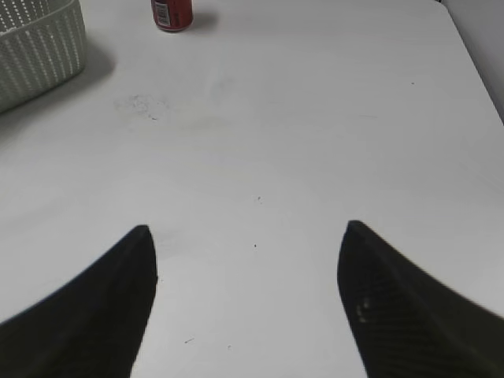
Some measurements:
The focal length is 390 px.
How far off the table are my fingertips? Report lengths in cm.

20.9 centimetres.

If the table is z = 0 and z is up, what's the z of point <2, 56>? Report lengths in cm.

7.1 centimetres.

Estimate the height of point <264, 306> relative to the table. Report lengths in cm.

0.0 centimetres.

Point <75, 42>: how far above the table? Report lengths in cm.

4.5 centimetres.

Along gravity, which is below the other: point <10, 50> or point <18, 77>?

Point <18, 77>.

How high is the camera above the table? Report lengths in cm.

32.0 centimetres.

